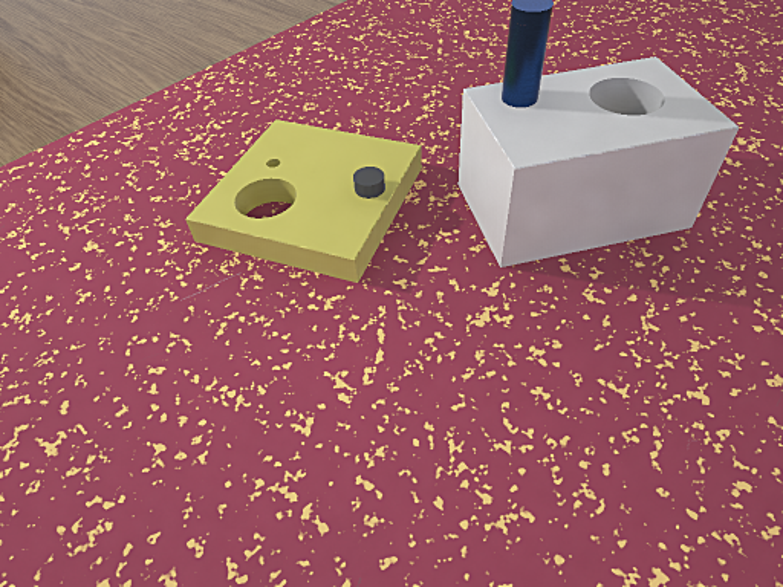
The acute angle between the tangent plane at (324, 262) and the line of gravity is 0 deg.
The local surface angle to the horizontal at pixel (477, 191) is 90 deg.
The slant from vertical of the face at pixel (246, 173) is 90 deg.
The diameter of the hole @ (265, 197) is 0.034 m.
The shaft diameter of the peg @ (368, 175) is 0.017 m.
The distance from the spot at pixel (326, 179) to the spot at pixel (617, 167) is 0.153 m.
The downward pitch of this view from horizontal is 49 deg.
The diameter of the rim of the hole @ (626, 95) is 0.036 m.
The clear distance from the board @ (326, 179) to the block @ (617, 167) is 0.026 m.
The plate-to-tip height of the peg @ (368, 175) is 0.009 m.
